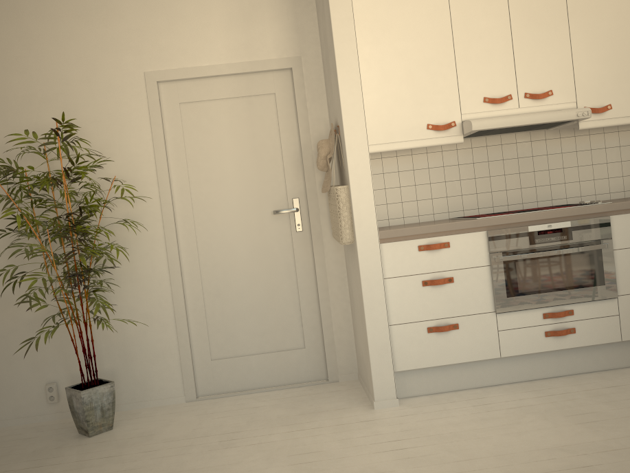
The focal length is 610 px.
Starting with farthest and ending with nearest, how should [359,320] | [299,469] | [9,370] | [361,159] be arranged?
1. [9,370]
2. [359,320]
3. [361,159]
4. [299,469]

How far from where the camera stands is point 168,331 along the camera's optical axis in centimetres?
374

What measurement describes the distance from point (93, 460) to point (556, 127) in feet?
10.5

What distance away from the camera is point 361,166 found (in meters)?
3.18

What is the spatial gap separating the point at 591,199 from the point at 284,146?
1988mm

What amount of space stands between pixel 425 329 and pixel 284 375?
1030 mm

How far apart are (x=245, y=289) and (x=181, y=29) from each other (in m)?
1.64

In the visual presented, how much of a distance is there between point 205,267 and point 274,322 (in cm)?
55

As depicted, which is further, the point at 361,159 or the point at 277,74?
the point at 277,74

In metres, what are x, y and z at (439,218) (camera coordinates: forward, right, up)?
(3.84, 0.78, 0.11)

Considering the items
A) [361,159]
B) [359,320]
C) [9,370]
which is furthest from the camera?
[9,370]

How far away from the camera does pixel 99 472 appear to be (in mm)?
2795

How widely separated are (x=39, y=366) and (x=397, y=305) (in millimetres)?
2196

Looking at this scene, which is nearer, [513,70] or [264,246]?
[513,70]

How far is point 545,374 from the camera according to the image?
3.39 metres

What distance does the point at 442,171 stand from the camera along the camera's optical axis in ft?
12.6

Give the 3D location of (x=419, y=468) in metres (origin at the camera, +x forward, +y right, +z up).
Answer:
(2.45, 0.42, -0.93)

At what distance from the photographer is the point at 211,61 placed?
12.2 ft

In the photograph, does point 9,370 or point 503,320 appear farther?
point 9,370

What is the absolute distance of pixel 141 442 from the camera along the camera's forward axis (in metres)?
3.13

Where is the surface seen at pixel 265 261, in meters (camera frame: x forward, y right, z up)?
(3.80, -0.31, -0.16)

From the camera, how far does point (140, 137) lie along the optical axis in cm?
369

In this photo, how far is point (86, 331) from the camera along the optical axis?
3354 millimetres
